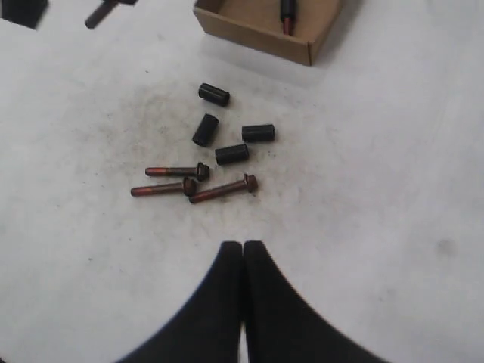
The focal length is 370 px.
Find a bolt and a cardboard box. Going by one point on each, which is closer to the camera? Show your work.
Bolt: at (249, 184), depth ≈ 36.7 cm
Cardboard box: at (249, 23), depth ≈ 45.4 cm
Depths: 36.7 < 45.4
Answer: bolt
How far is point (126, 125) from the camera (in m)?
0.444
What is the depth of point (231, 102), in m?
0.422
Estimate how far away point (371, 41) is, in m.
0.409
